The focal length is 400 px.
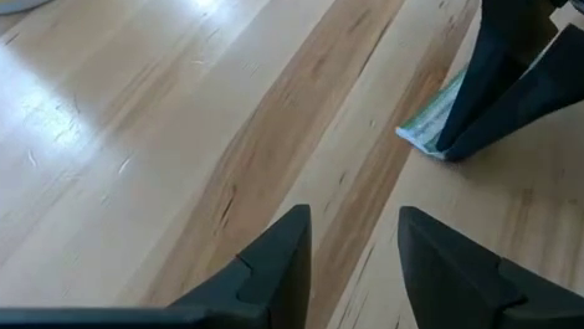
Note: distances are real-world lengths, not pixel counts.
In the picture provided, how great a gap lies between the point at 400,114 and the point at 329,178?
5.2 cm

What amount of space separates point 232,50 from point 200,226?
0.120 meters

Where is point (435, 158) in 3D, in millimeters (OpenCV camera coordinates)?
(69, -3, 189)

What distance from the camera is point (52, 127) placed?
250 mm

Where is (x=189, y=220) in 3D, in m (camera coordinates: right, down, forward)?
(-0.049, 0.027, 0.197)

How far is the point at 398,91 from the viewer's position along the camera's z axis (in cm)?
21.4

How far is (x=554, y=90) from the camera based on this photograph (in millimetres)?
142

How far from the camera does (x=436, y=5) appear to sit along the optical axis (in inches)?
9.63

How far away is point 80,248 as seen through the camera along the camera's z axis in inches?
7.91

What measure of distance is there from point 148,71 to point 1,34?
0.466 feet

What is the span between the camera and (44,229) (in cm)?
21.1

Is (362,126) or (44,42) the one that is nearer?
(362,126)

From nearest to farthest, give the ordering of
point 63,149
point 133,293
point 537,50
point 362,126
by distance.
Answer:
point 537,50 → point 133,293 → point 362,126 → point 63,149

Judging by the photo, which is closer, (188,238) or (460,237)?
(460,237)

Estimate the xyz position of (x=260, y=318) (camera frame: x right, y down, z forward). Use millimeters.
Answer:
(-4, 21, 54)

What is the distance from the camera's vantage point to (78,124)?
0.247 meters

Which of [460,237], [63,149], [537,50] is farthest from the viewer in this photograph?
[63,149]

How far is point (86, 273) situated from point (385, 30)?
0.681 feet

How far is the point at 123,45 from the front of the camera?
0.920 feet

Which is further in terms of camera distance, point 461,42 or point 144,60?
point 144,60

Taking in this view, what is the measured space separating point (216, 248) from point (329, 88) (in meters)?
0.105

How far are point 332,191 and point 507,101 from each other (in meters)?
0.085

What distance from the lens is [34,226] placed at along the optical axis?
213 millimetres
